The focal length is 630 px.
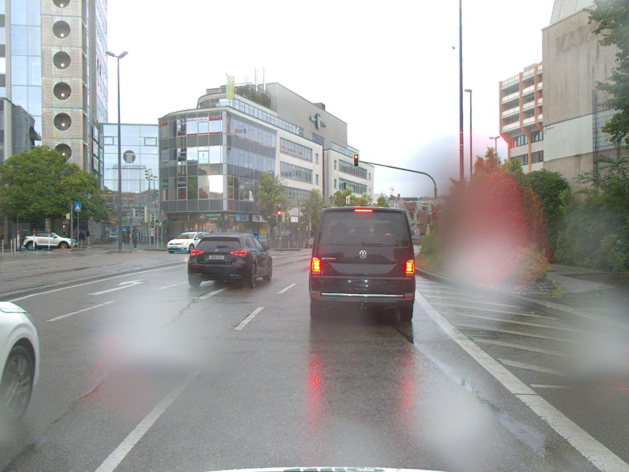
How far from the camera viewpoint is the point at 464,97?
31.5m

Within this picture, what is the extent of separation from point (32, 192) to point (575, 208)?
189 feet

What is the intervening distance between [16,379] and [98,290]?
11.6m

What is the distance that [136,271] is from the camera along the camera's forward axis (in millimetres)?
23622

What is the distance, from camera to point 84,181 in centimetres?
6897

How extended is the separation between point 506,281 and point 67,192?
210 feet

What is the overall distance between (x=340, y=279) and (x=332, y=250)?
0.48 m

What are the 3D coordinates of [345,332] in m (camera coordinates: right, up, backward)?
(0.51, -1.52, -10.61)

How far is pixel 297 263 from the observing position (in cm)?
1080

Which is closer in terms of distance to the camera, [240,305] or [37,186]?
[240,305]

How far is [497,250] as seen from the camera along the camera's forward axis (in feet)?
55.8

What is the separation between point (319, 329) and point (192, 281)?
22.7ft

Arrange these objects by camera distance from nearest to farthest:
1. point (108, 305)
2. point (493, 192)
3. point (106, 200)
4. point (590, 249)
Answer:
point (108, 305) → point (493, 192) → point (590, 249) → point (106, 200)

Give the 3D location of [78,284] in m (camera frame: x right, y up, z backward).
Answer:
(-6.70, -1.32, -17.90)

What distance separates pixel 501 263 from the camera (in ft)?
55.0

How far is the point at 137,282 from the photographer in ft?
61.4

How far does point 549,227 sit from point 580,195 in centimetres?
260

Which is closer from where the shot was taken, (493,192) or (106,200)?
(493,192)

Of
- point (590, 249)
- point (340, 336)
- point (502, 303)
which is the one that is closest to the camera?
point (340, 336)

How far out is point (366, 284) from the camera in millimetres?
10644

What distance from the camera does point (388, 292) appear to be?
10634mm

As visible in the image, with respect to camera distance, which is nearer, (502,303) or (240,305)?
(240,305)

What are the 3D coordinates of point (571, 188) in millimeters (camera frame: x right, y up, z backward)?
(12049, 2116, -30101)
